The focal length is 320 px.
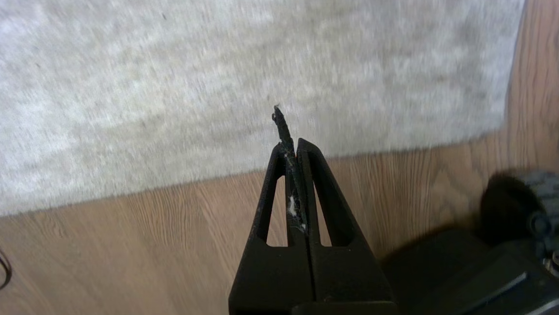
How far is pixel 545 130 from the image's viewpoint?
48.4cm

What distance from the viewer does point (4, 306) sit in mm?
648

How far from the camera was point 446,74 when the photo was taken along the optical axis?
1.380ft

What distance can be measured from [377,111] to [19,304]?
82.0cm

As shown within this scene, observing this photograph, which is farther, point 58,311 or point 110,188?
point 58,311

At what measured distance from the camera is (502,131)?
484mm

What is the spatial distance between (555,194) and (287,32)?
1.321 ft

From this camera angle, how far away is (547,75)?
0.450 meters

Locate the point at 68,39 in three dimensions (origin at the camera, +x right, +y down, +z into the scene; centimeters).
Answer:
(-28.0, -15.6, 40.7)

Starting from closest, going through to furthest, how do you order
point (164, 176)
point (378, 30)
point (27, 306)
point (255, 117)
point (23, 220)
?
point (378, 30) → point (255, 117) → point (164, 176) → point (23, 220) → point (27, 306)

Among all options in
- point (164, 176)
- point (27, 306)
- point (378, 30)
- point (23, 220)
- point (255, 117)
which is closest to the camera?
point (378, 30)

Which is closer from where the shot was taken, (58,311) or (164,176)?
(164,176)

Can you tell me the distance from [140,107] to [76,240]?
0.313 m

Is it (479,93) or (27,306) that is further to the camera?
(27,306)

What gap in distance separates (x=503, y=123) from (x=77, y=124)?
63.7 centimetres

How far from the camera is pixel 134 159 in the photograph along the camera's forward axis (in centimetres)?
48.4

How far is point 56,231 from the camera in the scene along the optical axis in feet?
1.833

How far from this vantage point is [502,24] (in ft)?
1.318

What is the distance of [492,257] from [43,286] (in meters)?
0.786

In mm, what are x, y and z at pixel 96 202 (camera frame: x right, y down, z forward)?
(-316, 77, 528)

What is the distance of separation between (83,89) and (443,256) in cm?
57.0

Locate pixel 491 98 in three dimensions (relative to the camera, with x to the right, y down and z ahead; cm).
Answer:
(28.8, -8.0, 43.7)

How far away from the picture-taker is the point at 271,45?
0.413 metres
